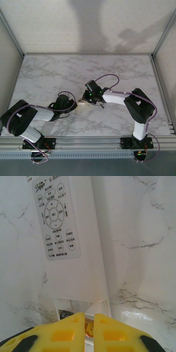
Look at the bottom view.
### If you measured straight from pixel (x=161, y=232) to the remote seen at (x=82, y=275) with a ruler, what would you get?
5.5 centimeters

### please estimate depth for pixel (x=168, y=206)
7.8 centimeters

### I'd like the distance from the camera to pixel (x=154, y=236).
8.5 centimeters

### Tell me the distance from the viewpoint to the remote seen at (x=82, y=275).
9.7 centimeters

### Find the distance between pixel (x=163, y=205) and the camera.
7.9 centimeters

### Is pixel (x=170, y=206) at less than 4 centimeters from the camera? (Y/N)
N

